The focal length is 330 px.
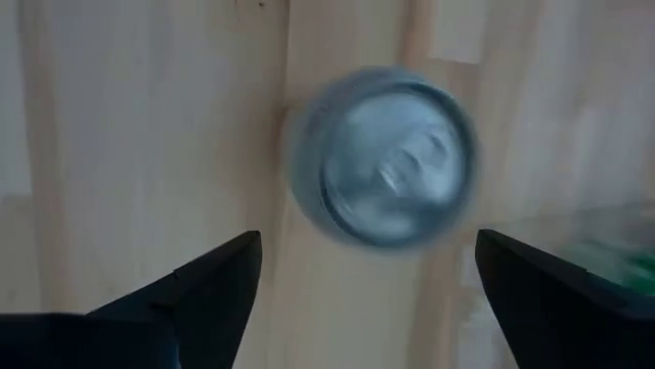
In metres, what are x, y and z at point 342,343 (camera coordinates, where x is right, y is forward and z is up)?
(0.009, 0.261, -0.123)

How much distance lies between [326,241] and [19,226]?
187 millimetres

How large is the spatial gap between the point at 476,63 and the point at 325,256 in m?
0.176

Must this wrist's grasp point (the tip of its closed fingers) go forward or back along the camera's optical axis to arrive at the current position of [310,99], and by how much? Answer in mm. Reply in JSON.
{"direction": "forward", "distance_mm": 108}

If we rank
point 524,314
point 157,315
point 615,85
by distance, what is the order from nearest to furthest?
point 157,315
point 524,314
point 615,85

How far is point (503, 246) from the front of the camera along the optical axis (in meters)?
0.089

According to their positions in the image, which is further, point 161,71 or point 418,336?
point 418,336

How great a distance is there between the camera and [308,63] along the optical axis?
0.213m

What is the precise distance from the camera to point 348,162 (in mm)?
107

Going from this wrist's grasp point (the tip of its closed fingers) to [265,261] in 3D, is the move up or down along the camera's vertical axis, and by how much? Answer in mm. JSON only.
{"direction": "down", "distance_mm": 34}

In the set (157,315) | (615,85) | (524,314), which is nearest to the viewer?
(157,315)

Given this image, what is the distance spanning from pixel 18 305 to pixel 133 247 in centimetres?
7.5

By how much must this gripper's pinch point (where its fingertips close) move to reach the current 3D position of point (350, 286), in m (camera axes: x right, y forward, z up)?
(0.004, 0.143, -0.057)

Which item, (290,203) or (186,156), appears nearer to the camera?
(186,156)

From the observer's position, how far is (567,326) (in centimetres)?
6.8

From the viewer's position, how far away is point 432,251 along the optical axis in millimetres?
262

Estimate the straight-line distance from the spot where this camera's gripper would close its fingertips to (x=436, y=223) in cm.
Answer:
2.9

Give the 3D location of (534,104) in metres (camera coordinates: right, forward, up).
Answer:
(0.157, 0.255, 0.064)

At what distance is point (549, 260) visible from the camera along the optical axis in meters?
0.080

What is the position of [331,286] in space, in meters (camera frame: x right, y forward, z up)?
(0.000, 0.249, -0.074)

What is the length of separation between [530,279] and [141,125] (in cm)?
21.0

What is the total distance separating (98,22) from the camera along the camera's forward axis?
184 millimetres

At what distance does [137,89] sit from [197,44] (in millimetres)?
44

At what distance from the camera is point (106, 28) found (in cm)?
18.5

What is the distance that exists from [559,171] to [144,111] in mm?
311

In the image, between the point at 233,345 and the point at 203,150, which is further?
the point at 203,150

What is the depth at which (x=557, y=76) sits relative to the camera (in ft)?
0.836
